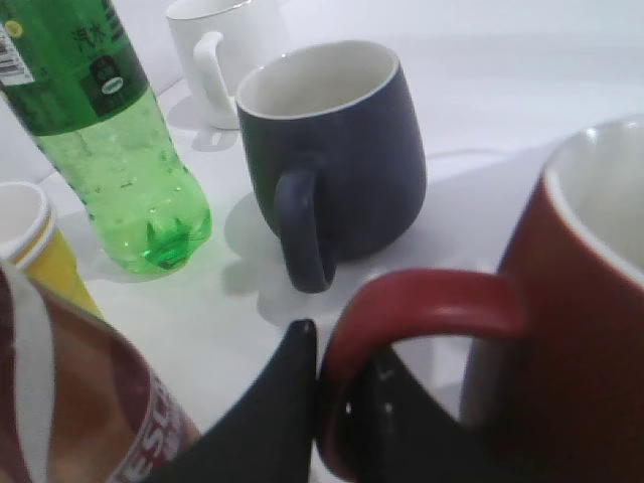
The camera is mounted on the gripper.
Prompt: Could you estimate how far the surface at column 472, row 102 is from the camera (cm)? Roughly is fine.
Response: It's 35 cm away.

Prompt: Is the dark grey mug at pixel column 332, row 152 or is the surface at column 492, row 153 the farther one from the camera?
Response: The more distant is the surface at column 492, row 153.

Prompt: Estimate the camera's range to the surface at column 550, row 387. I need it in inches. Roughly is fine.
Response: The surface at column 550, row 387 sits about 3 in away.

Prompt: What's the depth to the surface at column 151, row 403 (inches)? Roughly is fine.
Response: About 5 in.

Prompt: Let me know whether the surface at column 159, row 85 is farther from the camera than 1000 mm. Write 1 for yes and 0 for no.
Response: 0

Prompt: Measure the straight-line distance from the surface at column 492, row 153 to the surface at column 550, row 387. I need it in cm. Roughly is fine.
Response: approx 23 cm

